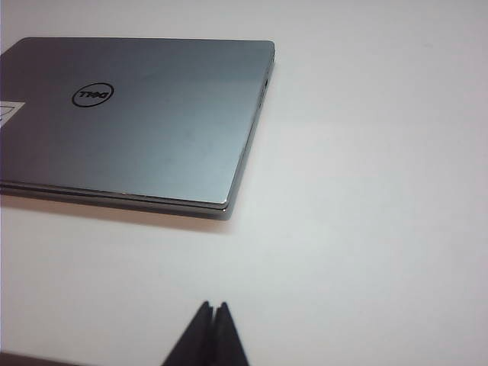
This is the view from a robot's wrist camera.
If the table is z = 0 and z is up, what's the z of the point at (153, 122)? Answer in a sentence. Its height is 1.9 cm.
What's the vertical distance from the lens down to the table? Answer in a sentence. It's 20.5 cm up.
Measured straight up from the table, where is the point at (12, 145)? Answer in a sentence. It's 1.9 cm up.
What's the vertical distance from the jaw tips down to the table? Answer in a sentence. The tips are 10.9 cm up.
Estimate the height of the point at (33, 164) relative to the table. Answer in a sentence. It's 1.9 cm up.
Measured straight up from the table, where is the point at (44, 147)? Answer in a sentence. Its height is 1.9 cm.
